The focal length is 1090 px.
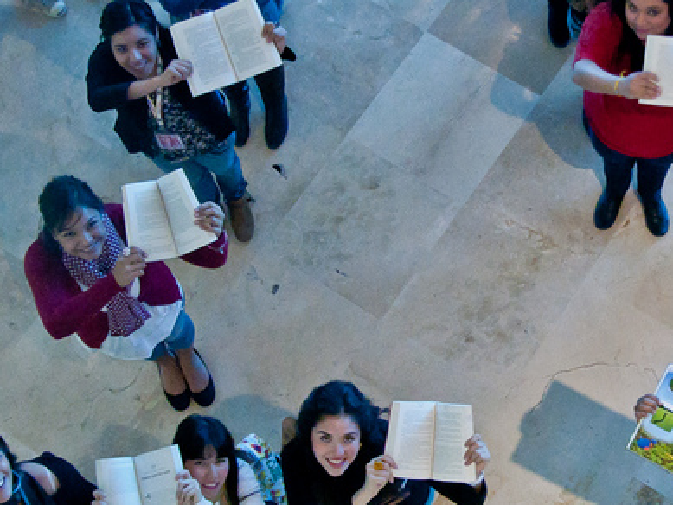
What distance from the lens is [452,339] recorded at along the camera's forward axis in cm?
478

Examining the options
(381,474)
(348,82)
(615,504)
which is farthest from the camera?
(348,82)

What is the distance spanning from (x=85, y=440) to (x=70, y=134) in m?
1.44

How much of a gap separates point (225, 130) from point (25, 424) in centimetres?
158

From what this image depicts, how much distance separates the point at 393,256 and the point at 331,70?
3.33 ft

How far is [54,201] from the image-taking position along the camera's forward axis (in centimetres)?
375

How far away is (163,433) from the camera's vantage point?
486 cm

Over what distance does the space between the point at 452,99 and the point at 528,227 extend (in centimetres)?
75

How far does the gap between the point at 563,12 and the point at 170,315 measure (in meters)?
2.27

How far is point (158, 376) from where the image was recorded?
16.2 ft

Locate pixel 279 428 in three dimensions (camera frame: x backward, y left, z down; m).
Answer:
(-4.85, 0.22, 0.74)

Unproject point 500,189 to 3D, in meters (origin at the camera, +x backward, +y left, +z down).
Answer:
(-4.99, -0.76, -0.29)

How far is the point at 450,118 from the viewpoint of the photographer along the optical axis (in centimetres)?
515

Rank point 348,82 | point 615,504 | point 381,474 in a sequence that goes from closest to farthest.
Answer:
point 381,474, point 615,504, point 348,82

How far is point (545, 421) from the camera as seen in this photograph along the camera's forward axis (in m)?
4.60

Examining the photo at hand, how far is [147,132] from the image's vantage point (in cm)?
429

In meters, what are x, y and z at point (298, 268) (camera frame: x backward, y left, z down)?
(-5.02, 0.16, 0.07)

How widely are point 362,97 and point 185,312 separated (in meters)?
1.28

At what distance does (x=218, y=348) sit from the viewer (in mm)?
4951

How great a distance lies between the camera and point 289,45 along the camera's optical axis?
539 cm

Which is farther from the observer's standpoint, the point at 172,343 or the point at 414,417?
the point at 172,343

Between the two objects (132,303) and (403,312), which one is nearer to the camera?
(132,303)

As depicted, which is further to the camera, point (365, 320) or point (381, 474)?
point (365, 320)
